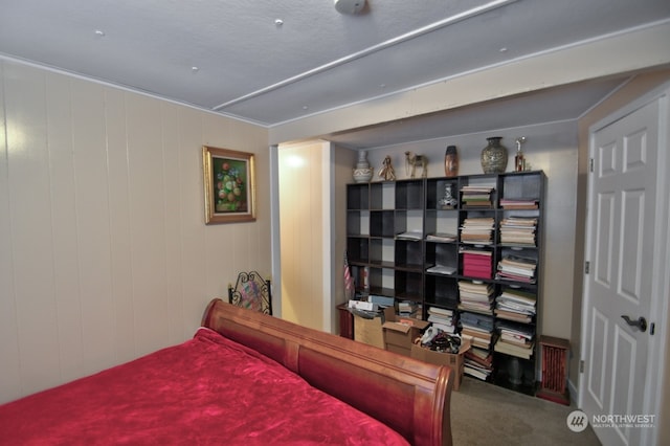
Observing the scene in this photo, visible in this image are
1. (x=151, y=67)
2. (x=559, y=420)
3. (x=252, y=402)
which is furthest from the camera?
(x=559, y=420)

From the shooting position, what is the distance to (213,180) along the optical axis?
91.7 inches

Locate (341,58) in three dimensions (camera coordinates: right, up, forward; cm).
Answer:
(4, 88, 156)

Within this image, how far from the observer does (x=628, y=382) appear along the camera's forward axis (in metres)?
1.67

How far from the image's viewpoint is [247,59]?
61.7 inches

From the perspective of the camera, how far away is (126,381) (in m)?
1.56

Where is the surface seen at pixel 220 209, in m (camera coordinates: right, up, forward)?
(-0.95, 0.11, 2.40)

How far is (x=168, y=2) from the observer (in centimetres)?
112

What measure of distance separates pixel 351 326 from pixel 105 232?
8.15 ft

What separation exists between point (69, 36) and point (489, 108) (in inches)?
103

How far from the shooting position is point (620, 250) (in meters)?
1.79

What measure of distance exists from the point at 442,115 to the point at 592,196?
1260 mm

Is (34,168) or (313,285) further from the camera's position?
(313,285)

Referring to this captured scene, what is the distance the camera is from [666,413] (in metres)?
1.39

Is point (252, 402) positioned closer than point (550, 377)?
Yes

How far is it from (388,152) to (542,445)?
116 inches

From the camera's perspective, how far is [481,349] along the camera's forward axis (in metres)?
2.78

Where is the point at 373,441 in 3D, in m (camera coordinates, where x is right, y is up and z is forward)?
(0.15, -0.86, 1.15)

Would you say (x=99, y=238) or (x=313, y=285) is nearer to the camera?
(x=99, y=238)

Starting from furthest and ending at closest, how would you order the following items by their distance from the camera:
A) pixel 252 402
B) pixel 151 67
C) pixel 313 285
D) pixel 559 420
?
pixel 313 285
pixel 559 420
pixel 151 67
pixel 252 402

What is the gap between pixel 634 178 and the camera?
166 centimetres

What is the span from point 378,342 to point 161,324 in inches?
78.3

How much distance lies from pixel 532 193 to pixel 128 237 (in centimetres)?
336
